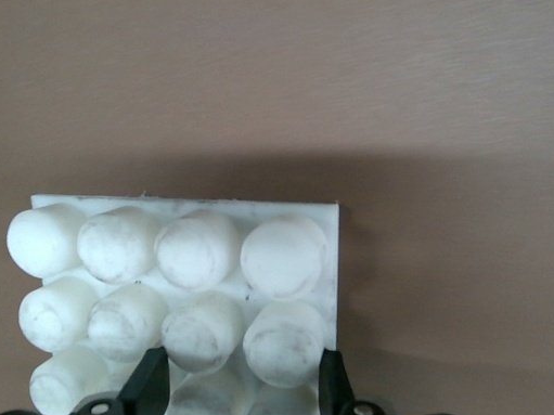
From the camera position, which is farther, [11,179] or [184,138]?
[11,179]

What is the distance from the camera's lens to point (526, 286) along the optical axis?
0.462 ft

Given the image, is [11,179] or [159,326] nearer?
[159,326]

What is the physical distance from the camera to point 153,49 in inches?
6.68

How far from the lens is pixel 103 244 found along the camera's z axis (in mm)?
142

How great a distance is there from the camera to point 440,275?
149mm

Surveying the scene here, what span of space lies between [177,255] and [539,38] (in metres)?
0.13

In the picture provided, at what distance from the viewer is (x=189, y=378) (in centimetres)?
15.2

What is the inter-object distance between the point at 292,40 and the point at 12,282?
0.19 meters

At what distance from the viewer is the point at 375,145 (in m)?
0.15

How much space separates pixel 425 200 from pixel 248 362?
82mm

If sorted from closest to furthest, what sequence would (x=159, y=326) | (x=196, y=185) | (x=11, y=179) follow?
1. (x=159, y=326)
2. (x=196, y=185)
3. (x=11, y=179)

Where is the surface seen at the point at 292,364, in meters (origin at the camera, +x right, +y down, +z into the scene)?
(0.005, 0.051, 0.135)

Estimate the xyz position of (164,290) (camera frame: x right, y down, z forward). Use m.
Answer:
(-0.042, 0.031, 0.156)

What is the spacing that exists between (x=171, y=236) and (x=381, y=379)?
99 mm

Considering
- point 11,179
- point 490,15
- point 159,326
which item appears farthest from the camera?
point 11,179

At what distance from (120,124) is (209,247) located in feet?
0.26

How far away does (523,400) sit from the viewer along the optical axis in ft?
0.49

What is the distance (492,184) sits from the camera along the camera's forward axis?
138 millimetres

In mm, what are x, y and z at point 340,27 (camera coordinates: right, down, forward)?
(22, -62, 146)

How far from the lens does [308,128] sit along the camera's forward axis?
0.510 ft

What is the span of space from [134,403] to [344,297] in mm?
83

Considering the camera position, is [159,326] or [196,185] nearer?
[159,326]
